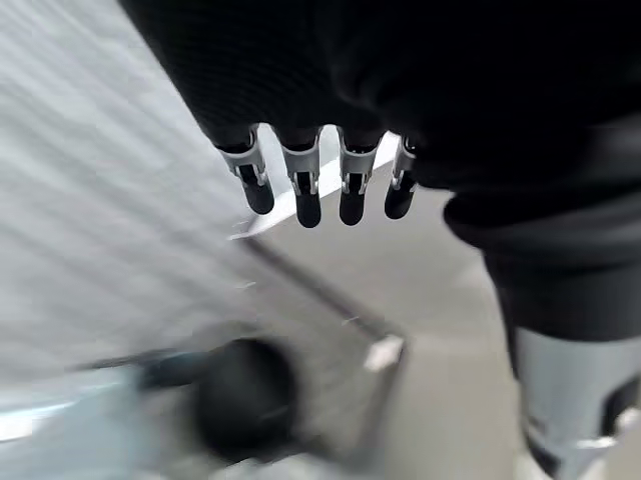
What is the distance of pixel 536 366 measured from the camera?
10.9 cm

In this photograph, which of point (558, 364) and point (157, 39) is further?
point (558, 364)

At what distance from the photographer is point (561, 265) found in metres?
0.071

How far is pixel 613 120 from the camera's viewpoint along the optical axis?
0.164ft

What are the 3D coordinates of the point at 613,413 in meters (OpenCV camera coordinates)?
(0.099, 0.054, 0.108)

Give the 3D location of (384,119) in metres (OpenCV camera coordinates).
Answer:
(0.012, -0.029, 0.065)

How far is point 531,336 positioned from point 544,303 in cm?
2.1

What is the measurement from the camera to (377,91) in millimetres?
59

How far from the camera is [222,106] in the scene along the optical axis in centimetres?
7.7

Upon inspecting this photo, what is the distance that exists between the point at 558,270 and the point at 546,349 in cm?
4.1

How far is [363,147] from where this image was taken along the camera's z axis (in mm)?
133

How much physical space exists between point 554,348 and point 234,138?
12.0 centimetres

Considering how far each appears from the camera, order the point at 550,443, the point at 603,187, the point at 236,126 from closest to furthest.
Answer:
the point at 603,187
the point at 236,126
the point at 550,443

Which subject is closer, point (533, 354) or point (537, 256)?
point (537, 256)

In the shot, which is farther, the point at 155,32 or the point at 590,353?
the point at 590,353

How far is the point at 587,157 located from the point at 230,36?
2.68 inches

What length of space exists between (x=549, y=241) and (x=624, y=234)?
0.012m

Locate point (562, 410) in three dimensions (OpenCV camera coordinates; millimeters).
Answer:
(84, 55, 113)

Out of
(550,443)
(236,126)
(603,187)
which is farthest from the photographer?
(550,443)

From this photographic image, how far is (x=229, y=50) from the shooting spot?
0.063 metres

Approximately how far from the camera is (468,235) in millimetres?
77

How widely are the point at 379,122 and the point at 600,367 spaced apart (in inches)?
3.95

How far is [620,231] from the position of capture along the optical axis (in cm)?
6.0
